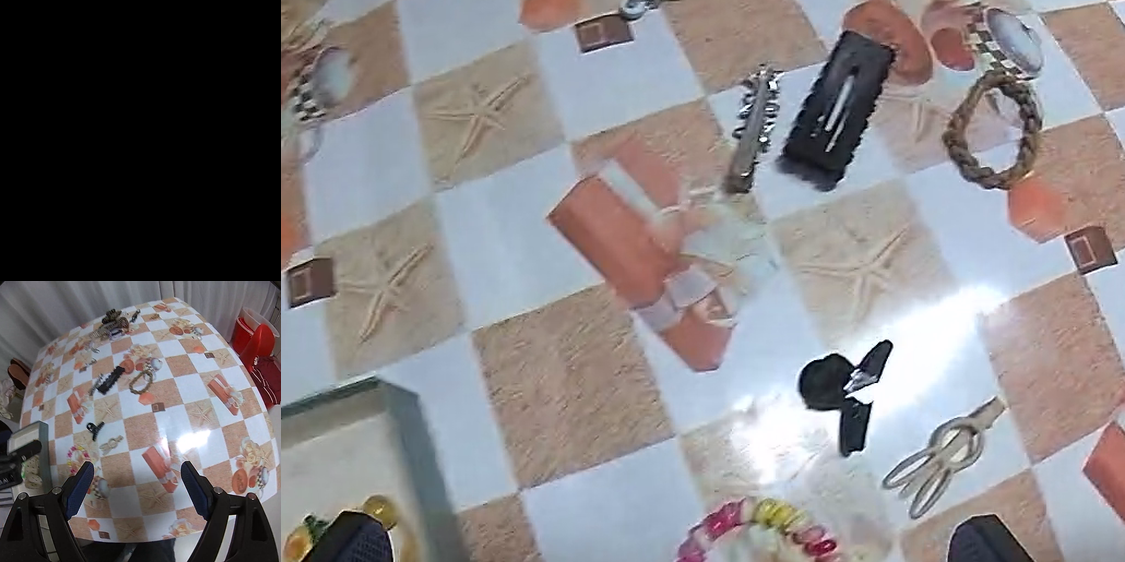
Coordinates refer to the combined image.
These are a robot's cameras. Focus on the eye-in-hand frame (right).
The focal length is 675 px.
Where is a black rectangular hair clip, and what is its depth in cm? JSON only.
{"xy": [840, 107], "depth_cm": 27.6}
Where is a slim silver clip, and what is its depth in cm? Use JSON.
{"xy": [753, 129], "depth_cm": 28.1}
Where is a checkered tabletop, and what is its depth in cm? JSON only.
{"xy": [881, 280], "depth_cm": 26.3}
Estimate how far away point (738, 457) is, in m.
0.247
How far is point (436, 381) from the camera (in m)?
0.258
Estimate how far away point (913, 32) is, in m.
0.294
